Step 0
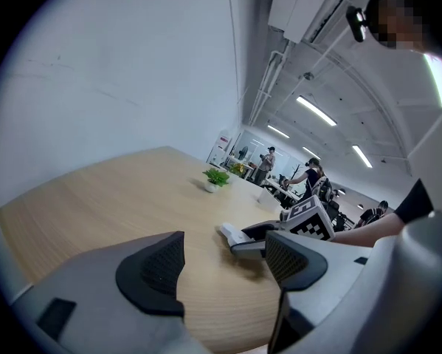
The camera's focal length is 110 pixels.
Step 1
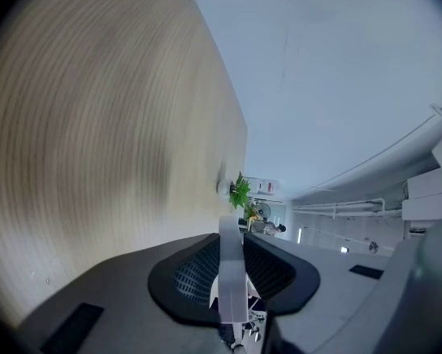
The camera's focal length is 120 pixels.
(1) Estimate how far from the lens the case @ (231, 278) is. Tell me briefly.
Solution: Depth: 0.086 m.
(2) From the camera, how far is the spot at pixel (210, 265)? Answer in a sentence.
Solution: Its depth is about 0.088 m.
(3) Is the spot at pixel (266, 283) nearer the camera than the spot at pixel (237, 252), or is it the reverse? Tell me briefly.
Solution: The spot at pixel (266, 283), I think.
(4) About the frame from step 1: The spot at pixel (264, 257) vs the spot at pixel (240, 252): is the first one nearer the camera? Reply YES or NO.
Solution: YES
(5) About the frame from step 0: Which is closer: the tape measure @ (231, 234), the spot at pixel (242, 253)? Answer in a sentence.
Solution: The nearer one is the spot at pixel (242, 253).
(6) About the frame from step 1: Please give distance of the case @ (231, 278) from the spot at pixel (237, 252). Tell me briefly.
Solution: About 0.023 m.
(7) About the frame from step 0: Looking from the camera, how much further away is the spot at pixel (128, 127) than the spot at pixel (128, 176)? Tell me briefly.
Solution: by 0.226 m
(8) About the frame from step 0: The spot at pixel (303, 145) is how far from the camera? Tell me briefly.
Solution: Looks like 4.507 m.
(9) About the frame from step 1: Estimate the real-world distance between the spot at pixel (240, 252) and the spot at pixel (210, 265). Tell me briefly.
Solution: ~0.029 m
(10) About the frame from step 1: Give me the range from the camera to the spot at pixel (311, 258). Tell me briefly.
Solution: 0.053 m or so.
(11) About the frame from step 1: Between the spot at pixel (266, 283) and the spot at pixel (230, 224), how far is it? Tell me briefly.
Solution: About 0.062 m.
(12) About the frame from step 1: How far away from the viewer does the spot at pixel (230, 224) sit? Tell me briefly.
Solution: 0.117 m, roughly.
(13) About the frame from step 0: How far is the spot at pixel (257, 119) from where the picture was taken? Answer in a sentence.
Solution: The depth is 4.898 m.
